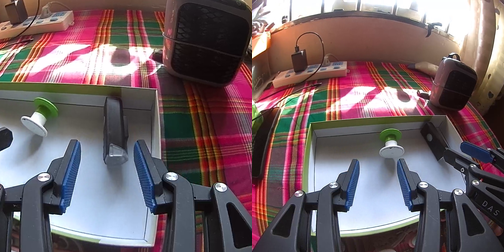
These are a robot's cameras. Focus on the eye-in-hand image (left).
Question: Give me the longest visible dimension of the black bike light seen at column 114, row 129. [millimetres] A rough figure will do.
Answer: 69 millimetres

